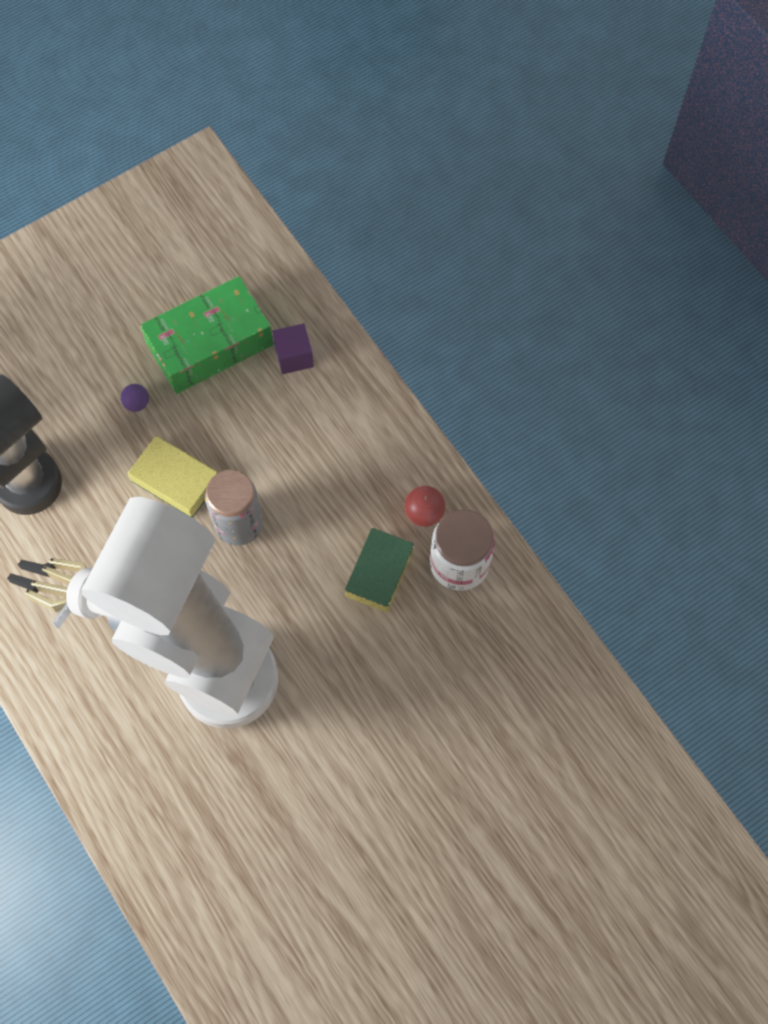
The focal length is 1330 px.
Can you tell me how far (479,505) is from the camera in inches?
77.64

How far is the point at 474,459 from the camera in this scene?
9.410 ft

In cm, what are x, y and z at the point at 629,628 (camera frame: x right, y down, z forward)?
(50.3, 23.9, 273.4)

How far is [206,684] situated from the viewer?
5.599ft

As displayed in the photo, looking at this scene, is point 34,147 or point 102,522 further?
point 34,147

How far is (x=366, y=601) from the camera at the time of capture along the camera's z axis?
1.899 meters

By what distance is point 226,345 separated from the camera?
1996 millimetres

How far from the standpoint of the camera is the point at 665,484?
2.848 m

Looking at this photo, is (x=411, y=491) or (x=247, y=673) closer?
(x=247, y=673)

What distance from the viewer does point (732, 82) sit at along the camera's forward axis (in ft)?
8.964

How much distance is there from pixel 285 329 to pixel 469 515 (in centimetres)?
42.6

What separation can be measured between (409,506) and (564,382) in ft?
3.638

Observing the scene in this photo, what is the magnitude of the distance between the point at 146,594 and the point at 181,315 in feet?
2.363

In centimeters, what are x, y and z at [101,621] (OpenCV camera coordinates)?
(-40.4, 15.6, 190.7)

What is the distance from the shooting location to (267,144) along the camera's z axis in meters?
3.158

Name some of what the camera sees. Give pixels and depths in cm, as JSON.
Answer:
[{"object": "jar", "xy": [462, 550], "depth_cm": 182.4}, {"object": "sponge", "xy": [172, 476], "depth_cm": 195.6}]

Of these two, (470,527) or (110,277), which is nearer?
(470,527)

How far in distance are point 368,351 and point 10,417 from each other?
0.621m
